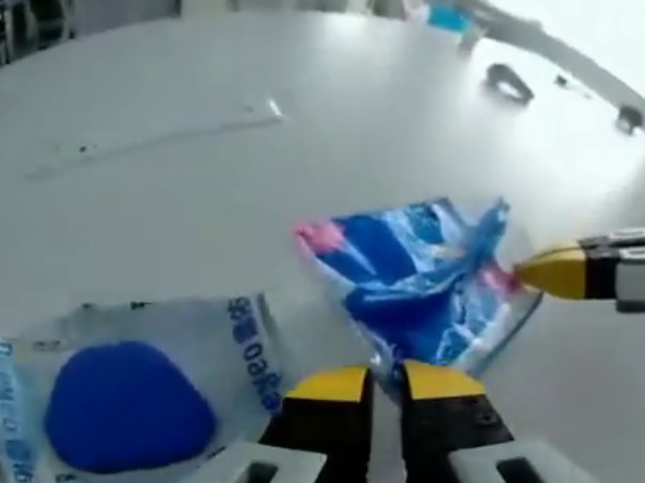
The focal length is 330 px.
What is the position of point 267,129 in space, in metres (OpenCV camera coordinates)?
(-0.062, -0.120, 0.346)

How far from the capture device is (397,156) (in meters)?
0.35

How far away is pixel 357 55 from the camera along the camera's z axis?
0.56m

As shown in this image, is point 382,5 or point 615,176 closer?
point 615,176

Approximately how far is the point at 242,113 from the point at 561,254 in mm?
346

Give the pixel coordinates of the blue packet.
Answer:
[416,278]

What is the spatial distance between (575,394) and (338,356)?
186 mm

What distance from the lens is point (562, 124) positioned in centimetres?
55.9

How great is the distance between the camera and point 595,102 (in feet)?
2.89

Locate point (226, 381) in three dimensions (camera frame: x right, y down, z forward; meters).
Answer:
(-0.055, 0.077, 0.169)

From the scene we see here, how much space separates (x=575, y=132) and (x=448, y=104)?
36.0 centimetres

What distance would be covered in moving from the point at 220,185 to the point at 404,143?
0.21m

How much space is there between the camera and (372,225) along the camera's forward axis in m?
0.18

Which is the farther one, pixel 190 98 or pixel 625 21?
pixel 625 21

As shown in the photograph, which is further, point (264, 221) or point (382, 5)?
point (382, 5)

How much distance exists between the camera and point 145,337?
17.1cm

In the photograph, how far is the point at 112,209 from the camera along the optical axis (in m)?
0.24

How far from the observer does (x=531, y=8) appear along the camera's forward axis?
1.54 m
